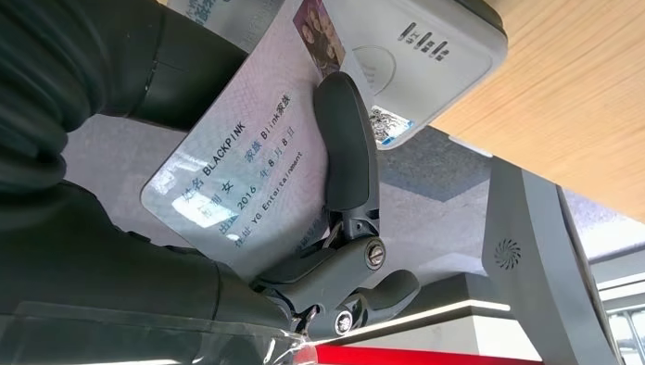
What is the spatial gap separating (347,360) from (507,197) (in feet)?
2.494

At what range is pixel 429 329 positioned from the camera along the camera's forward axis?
308.2 centimetres

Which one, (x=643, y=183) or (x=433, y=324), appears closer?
(x=643, y=183)

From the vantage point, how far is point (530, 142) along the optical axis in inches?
10.69

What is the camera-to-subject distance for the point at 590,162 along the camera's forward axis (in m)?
0.289

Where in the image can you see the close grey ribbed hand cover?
(36, 67)

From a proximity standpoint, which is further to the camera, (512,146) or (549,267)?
(549,267)

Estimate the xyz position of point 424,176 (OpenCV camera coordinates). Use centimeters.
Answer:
(45.1, -2.6, 173.5)

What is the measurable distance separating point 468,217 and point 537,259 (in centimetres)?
103.5

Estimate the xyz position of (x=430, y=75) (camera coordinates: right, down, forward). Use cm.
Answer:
(4.7, -4.7, 17.2)

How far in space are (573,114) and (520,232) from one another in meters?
1.015

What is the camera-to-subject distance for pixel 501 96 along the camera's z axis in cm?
23.3

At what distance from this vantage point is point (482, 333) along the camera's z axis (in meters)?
2.773

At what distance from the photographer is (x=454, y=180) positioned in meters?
1.756

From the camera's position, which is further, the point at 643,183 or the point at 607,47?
the point at 643,183

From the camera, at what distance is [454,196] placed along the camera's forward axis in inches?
74.48

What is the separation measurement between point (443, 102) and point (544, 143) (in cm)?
13.2

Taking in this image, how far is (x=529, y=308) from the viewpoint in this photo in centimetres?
106.6
